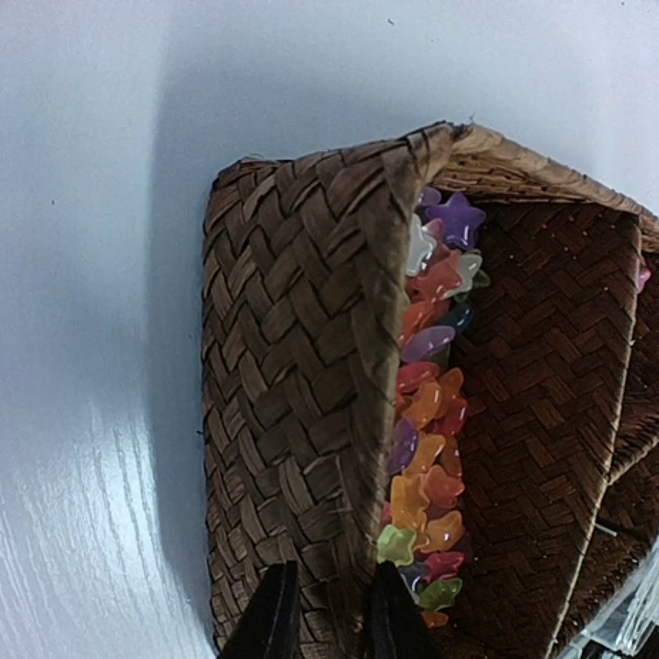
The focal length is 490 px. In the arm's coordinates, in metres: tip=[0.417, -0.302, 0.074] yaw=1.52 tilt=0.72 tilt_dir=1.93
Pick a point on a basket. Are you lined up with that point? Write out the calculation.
Basket: pixel (579, 364)
Spot straight below the gripper: (322, 579)
Offset right in the picture ≈ 0.109 m
Offset up in the picture ≈ 0.031 m
Picture right, in the arm's axes = (cos(yaw), sin(yaw)) = (cos(1.52), sin(1.52)) = (0.051, 0.999)
Picture up, in the arm's axes = (-sin(yaw), cos(yaw)) = (-0.999, 0.051)
Move = offset right × picture right + offset up × picture up = 0.109 × (0.051, 0.999) + 0.031 × (-0.999, 0.051) = (-0.025, 0.110) m
New position = tip + move = (0.417, -0.302) + (-0.025, 0.110) = (0.392, -0.192) m
Distance to move = √((-0.025)² + 0.110²) = 0.113 m
Lined up (within 0.02 m)? 0.113 ≥ 0.02, so no
